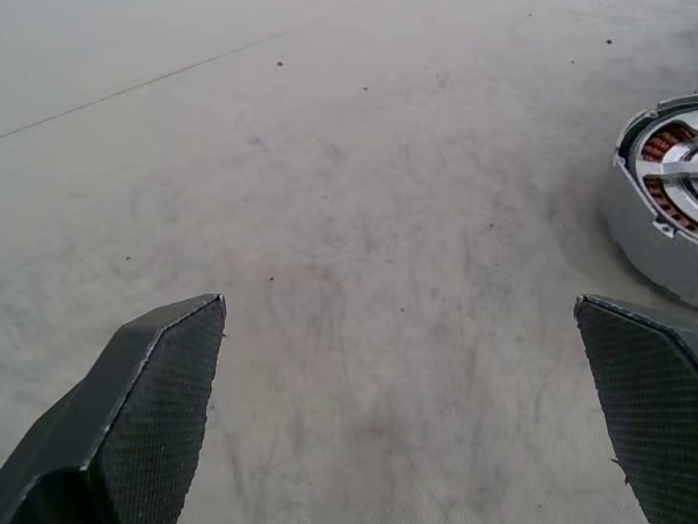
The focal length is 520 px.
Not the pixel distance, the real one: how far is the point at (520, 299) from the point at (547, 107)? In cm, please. 12.0 cm.
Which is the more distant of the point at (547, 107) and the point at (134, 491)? The point at (547, 107).
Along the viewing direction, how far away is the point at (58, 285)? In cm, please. 19.6 cm.
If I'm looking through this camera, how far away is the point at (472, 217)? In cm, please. 20.9 cm.
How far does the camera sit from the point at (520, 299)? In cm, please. 18.2 cm.
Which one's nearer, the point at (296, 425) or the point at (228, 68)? The point at (296, 425).
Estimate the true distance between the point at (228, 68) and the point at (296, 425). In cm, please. 22.0 cm.
